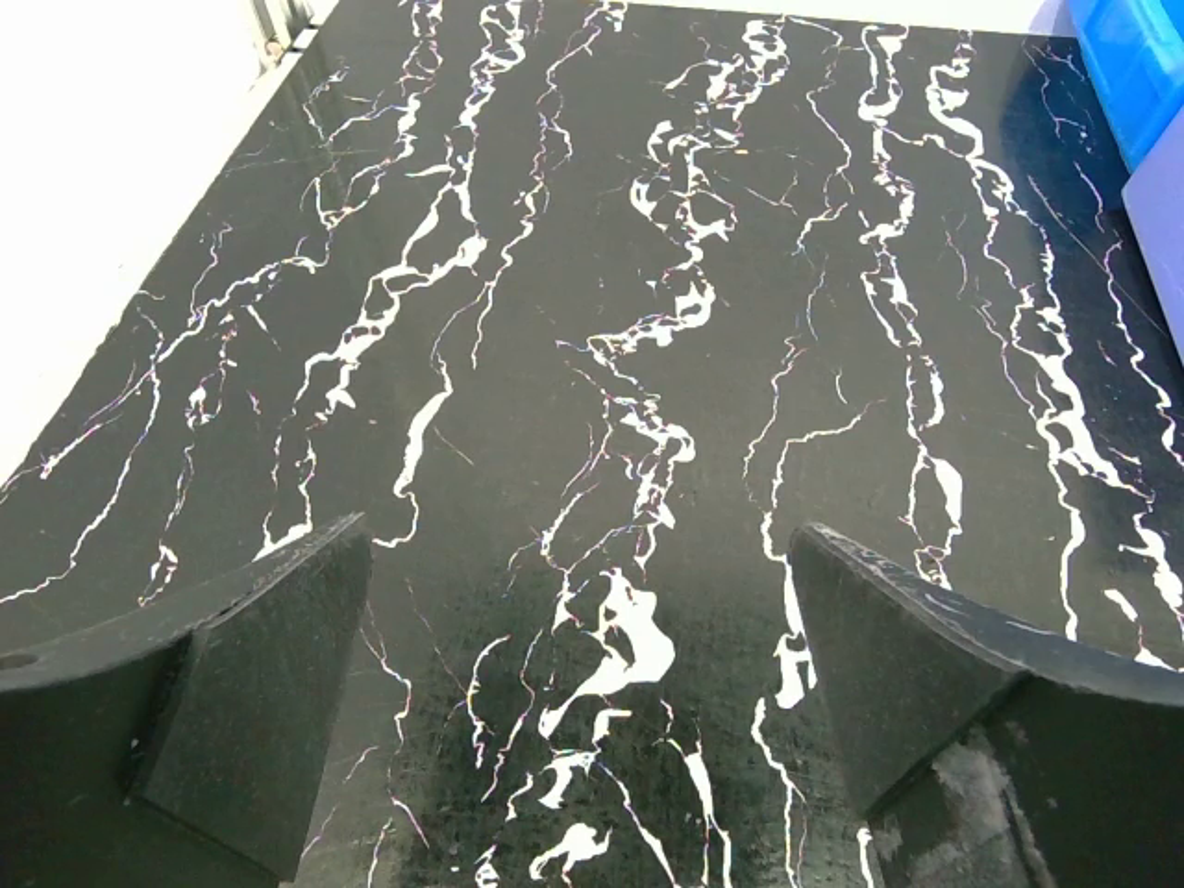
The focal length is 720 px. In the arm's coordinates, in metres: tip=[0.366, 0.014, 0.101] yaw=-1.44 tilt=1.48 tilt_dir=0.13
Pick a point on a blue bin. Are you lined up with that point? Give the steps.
Blue bin: at (1133, 37)
Where the gripper would land if it went straight down: (589, 683)
Offset right in the picture ≈ 0.262 m
Offset up in the picture ≈ 0.298 m
Picture right, in the arm's axes = (cos(yaw), sin(yaw)) = (cos(-1.44), sin(-1.44)) = (0.130, -0.991)
Picture up, in the arm's axes = (-sin(yaw), cos(yaw)) = (0.991, 0.130)
Move = offset right · picture right + offset up · picture up = 0.262 · (0.130, -0.991) + 0.298 · (0.991, 0.130) = (0.329, -0.221) m
Goal = tip + move = (0.366, 0.014) + (0.329, -0.221) = (0.695, -0.207) m
Length of the move = √(0.329² + (-0.221)²) = 0.396 m
Lined up (within 0.02 m)? 0.396 ≥ 0.02, so no
